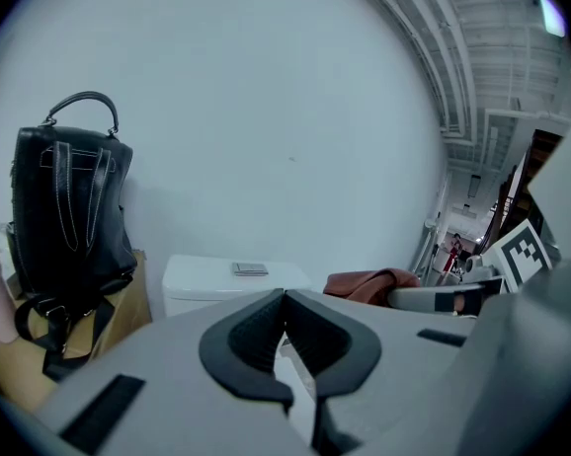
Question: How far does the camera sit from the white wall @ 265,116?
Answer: Roughly 37.7 cm.

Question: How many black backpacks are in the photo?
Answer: There is one black backpack.

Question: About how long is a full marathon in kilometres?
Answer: A full marathon is about 42.2 kilometres long.

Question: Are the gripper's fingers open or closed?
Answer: The gripper's fingers look closed, with their tips together.

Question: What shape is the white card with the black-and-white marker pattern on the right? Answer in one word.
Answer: Square

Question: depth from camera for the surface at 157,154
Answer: Roughly 28.5 cm.

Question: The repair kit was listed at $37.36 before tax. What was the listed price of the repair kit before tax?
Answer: The repair kit was listed at $37.36.

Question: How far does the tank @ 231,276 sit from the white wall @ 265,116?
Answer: Roughly 44.9 cm.

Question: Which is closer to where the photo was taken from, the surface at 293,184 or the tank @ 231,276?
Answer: The tank @ 231,276.

